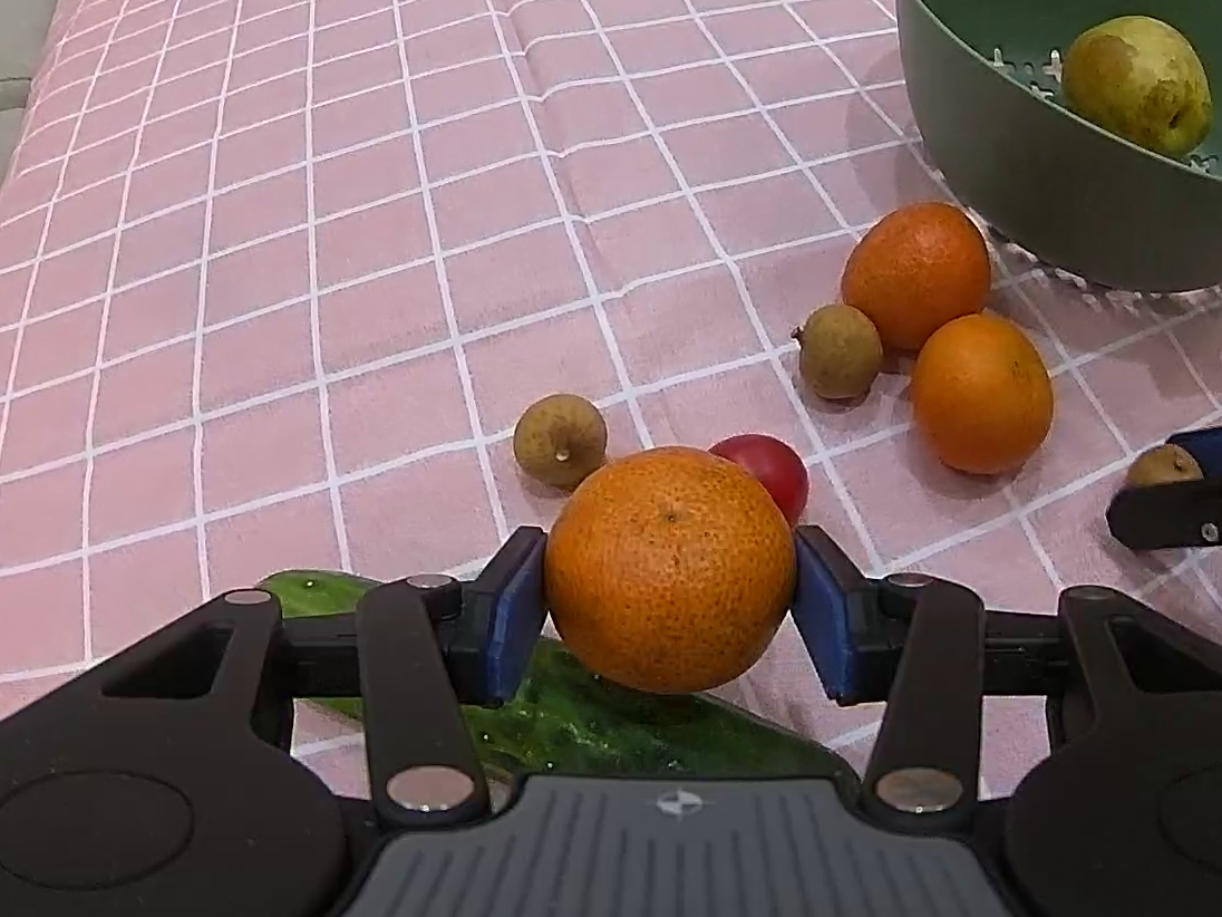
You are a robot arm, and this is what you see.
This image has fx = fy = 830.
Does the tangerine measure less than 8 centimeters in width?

yep

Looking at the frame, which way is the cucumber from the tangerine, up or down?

down

